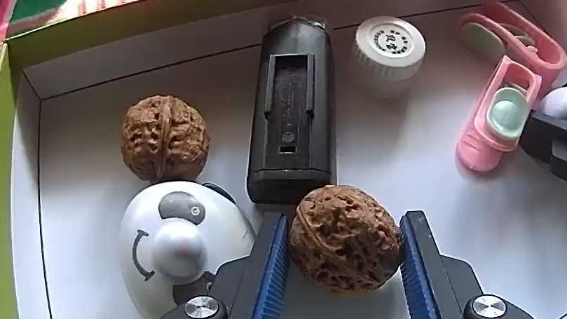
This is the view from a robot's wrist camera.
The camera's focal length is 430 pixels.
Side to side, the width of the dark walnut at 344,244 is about 29mm.
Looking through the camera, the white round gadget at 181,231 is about 101mm away.
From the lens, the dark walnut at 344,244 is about 105mm away.
